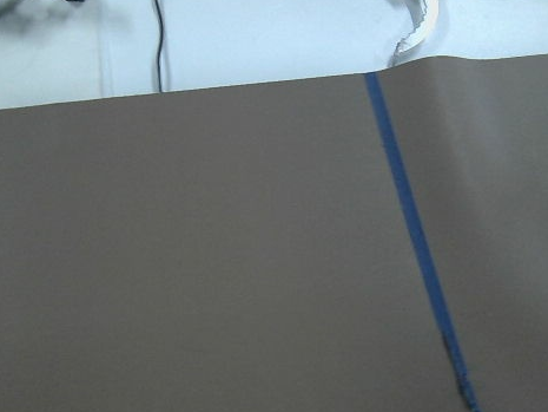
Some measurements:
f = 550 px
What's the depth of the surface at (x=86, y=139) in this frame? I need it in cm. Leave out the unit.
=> 38.7
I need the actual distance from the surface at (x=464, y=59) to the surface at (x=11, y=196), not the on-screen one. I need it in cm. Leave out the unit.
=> 34.8
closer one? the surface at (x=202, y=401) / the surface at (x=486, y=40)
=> surface at (x=202, y=401)
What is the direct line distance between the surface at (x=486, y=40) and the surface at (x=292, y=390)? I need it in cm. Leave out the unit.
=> 42.9
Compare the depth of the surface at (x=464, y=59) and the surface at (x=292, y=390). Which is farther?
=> surface at (x=464, y=59)
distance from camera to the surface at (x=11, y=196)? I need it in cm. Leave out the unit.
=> 36.7
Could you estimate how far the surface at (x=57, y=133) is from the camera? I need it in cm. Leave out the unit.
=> 38.7
